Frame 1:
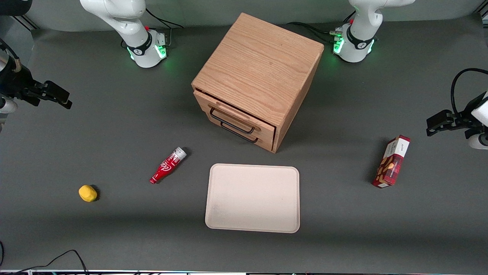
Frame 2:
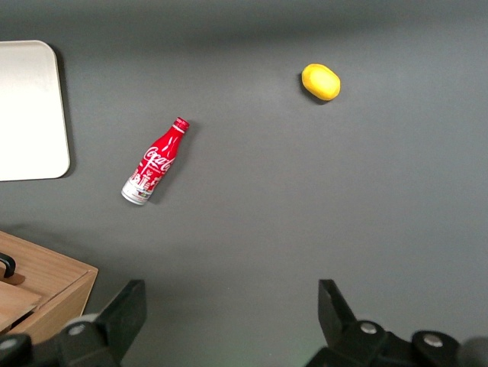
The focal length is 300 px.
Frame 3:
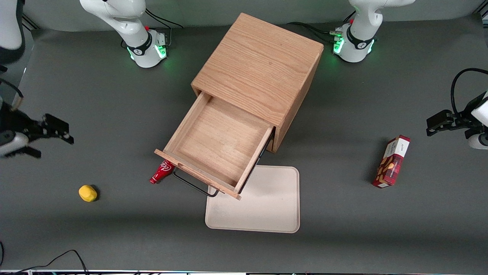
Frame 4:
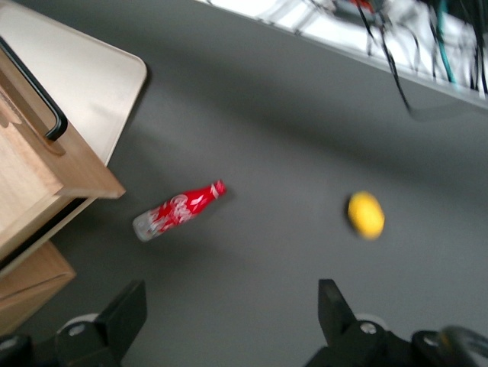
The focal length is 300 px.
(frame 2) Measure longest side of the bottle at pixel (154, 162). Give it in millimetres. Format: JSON {"result_mm": 190}
